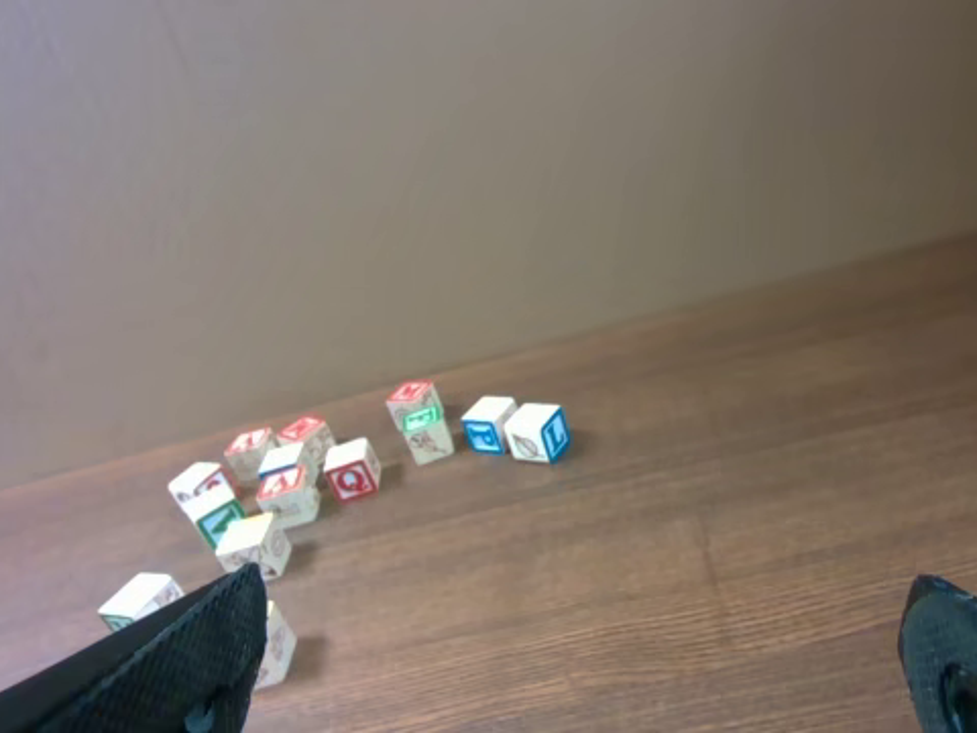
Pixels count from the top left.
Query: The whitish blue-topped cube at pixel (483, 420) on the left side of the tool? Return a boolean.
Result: True
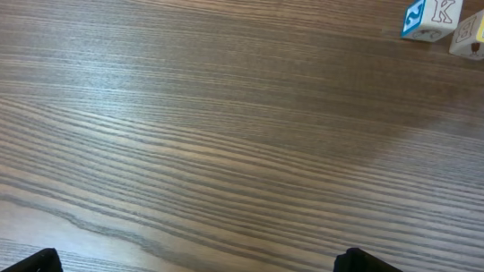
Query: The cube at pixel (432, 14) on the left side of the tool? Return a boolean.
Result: False
